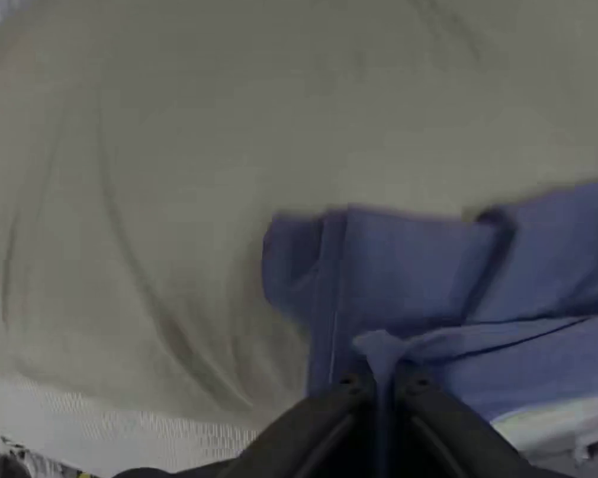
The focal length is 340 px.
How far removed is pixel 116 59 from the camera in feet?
0.866

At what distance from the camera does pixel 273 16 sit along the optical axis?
28.0 cm

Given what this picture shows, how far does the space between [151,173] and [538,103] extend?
0.983ft

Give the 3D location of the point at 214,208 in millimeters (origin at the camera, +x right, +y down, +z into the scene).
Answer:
(-47, -16, 184)

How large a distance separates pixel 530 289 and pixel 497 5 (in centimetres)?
40.8

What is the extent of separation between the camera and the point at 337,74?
0.233 metres

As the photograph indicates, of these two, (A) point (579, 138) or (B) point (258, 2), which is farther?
(B) point (258, 2)

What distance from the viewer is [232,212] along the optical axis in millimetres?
183

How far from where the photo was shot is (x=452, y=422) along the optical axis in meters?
0.067

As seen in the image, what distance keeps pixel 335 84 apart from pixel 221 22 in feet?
0.496

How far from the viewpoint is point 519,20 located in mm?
296

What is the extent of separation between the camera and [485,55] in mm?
248

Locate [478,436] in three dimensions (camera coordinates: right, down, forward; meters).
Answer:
(0.038, 0.047, 0.061)

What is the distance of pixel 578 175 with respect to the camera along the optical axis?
18.0 centimetres

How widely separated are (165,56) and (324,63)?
0.467 ft

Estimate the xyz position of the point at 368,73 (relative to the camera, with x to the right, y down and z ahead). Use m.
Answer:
(0.048, -0.127, 0.233)

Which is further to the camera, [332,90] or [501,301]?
[332,90]

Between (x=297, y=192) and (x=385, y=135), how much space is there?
0.230ft

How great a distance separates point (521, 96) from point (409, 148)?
0.436 ft

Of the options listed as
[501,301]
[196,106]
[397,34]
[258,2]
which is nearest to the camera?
[501,301]

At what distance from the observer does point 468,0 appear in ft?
1.026

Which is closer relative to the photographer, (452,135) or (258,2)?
(452,135)

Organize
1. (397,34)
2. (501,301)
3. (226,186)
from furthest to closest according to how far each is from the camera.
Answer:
(397,34), (226,186), (501,301)
